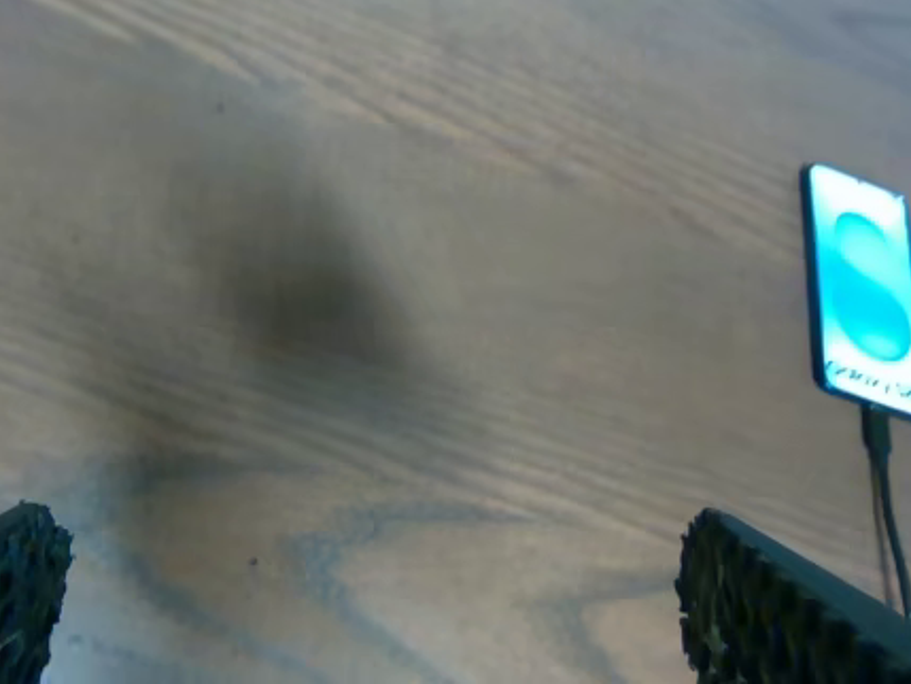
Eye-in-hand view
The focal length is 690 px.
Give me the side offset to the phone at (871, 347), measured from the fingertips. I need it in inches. 11.1 right
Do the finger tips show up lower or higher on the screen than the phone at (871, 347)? lower
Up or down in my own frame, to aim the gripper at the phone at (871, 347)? down
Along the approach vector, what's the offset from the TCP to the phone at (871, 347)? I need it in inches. 10.6
